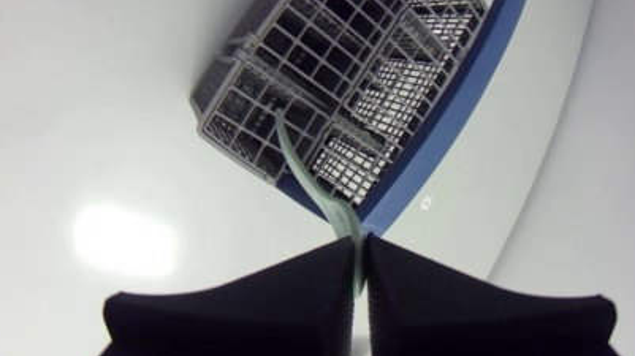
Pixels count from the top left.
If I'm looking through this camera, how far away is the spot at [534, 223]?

0.588 metres

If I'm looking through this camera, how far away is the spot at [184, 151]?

0.320 metres

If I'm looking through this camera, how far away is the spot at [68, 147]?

0.269 metres

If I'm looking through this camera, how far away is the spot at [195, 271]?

0.365 metres

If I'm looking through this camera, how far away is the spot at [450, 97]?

0.151 metres

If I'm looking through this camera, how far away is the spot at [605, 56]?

0.512 metres

